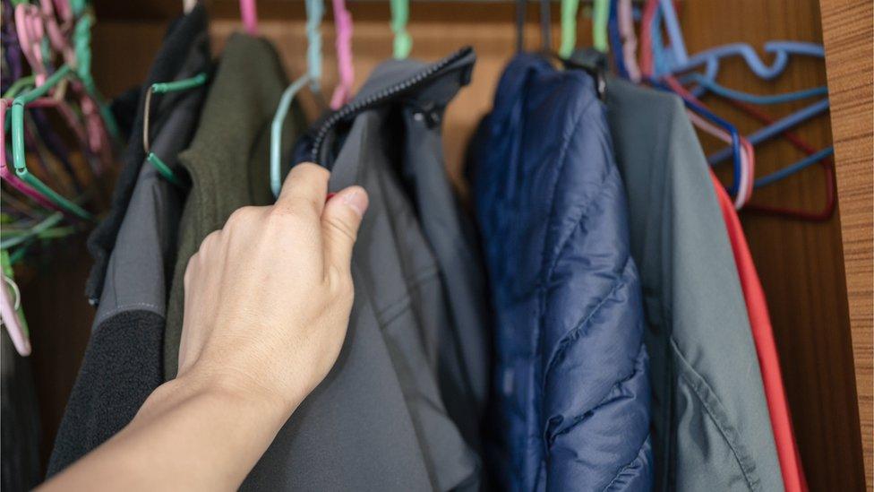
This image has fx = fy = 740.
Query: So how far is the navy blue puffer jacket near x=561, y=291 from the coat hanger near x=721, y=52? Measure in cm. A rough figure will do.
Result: 37 centimeters.
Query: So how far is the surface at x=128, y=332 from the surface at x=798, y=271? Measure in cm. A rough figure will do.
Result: 64 centimeters.
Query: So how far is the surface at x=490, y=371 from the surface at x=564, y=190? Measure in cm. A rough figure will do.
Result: 23 centimeters.
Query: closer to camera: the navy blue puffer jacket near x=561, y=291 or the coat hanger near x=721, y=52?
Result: The navy blue puffer jacket.
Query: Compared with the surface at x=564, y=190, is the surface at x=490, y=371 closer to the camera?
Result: Nope.
